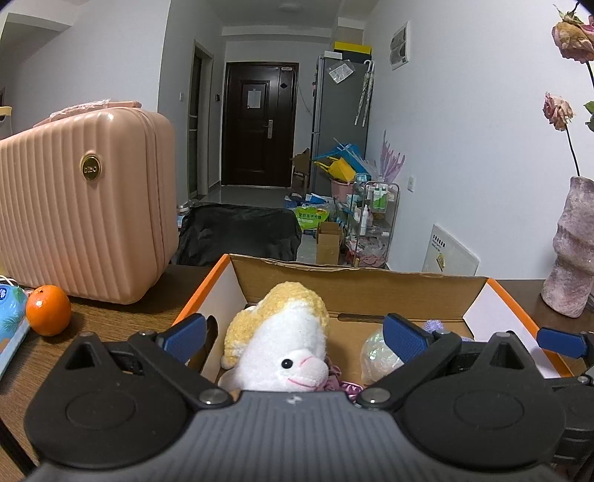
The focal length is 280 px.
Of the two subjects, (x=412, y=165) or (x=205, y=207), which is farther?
(x=412, y=165)

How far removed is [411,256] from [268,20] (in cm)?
384.1

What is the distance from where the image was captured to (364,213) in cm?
186.5

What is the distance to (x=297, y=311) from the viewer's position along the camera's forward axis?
18.8 centimetres

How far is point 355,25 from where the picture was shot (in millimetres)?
2565

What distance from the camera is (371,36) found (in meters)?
2.274

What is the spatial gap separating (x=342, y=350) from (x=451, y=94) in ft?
4.475

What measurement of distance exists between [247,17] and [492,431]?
448.9cm

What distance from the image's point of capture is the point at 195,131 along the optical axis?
331.7 centimetres

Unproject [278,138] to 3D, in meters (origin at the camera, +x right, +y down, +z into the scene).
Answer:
(-0.269, -1.785, 4.270)

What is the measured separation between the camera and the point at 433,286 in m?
0.298

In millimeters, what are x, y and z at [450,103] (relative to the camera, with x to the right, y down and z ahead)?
(766, -712, 1078)

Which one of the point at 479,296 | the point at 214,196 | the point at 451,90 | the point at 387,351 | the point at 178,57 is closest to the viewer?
the point at 387,351

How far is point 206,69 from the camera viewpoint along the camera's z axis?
3156 millimetres

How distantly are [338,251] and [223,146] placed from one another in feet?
10.651

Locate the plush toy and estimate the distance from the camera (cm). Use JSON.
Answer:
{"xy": [282, 345], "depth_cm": 16.0}

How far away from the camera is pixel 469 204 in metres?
0.994

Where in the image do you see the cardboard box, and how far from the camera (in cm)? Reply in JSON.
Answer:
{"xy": [356, 281], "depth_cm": 30.5}

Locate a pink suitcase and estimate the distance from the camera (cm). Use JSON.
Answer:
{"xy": [81, 207], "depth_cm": 23.1}

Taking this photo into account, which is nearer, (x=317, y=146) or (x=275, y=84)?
(x=317, y=146)
